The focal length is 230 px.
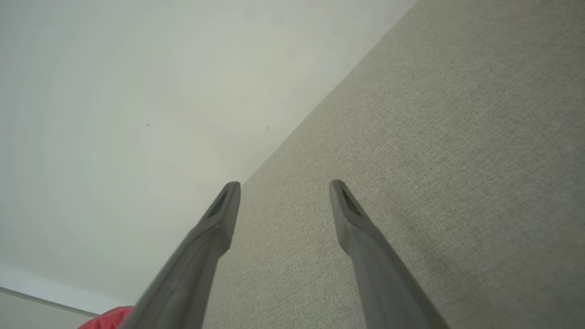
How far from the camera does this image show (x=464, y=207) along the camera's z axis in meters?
0.14

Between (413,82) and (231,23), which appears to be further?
(231,23)

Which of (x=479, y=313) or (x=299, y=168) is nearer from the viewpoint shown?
(x=479, y=313)

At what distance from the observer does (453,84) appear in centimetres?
19.7

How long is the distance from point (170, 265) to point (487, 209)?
0.558 feet

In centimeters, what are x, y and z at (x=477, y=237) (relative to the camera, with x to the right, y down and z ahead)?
(11.0, 3.3, 13.1)

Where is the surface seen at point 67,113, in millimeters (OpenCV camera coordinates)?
(-588, -179, 551)

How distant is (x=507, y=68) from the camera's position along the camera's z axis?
16.6 centimetres

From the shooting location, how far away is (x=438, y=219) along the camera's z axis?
0.15m

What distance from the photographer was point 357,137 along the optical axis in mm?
258

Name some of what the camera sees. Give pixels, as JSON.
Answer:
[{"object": "garment", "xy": [110, 318]}]

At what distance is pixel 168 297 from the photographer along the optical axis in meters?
0.06

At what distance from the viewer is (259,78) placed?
21.48 inches

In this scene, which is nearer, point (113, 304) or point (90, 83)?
point (90, 83)

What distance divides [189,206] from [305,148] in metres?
0.57

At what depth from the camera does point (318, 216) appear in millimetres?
237

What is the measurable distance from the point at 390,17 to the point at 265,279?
0.59 meters

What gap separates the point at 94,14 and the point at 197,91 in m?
0.25
